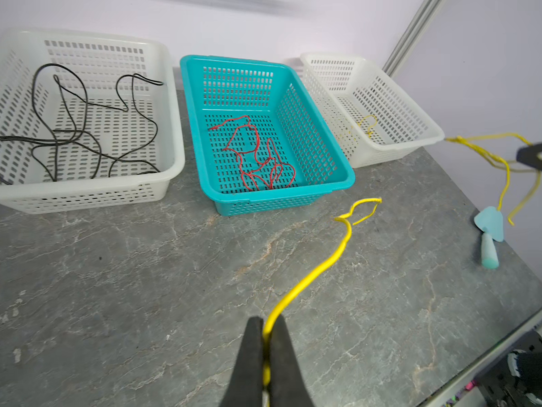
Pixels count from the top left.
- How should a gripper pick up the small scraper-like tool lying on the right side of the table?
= Grip it around its handle rather than by the flat blade, then lift it straight up.
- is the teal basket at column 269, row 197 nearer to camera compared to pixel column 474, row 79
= yes
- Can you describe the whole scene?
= Three perforated plastic baskets, two white and one teal, stand along the back of a gray, stone-patterned table against a pale wall. Black cord lies in the left basket, red cord in the middle one and some yellow cord in the right one. A dark gripper at the bottom holds a yellow cord, and another dark tip with yellow cord reaches in from the right, near a small tool with a teal handle.
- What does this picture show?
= It shows a gray marbled tabletop with plastic baskets sorting cords by color, while a gripper holds a yellow cord in the foreground.
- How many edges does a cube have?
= Twelve edges
